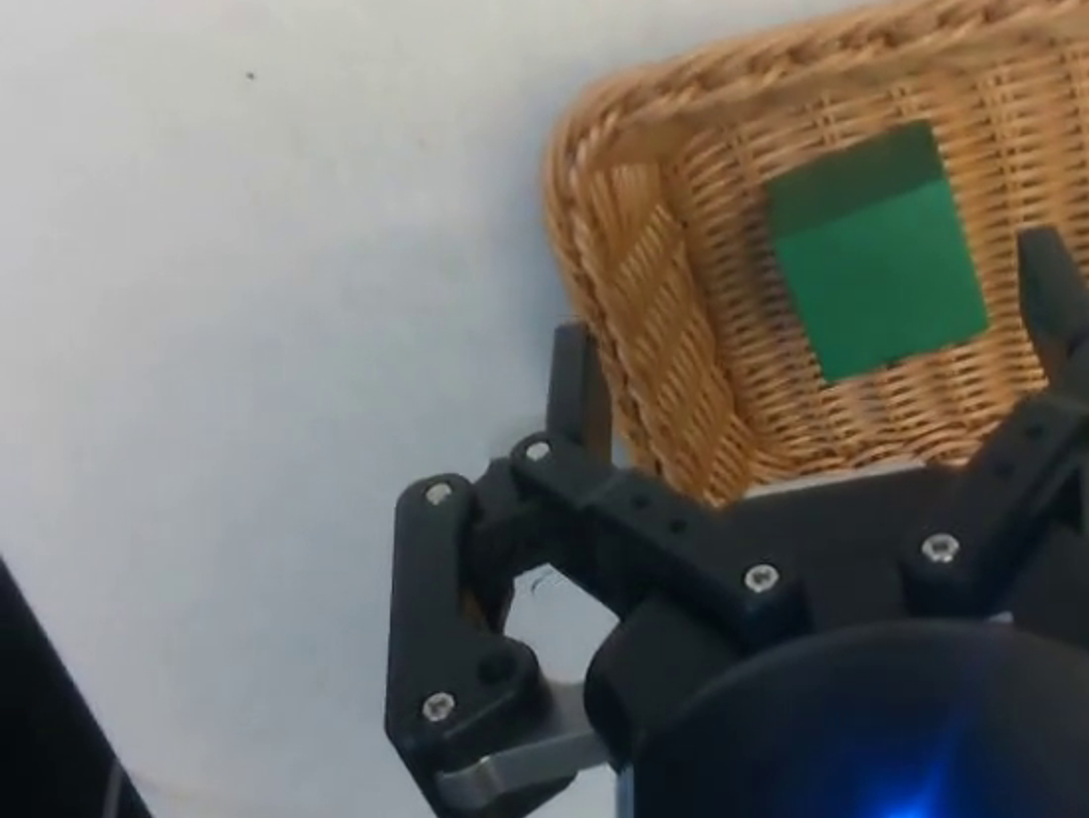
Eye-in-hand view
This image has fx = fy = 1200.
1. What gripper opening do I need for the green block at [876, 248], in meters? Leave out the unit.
0.049
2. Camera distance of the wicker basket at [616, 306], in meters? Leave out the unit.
0.353
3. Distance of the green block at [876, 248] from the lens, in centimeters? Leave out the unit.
33.0
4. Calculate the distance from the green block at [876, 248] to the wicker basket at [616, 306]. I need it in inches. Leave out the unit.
3.0
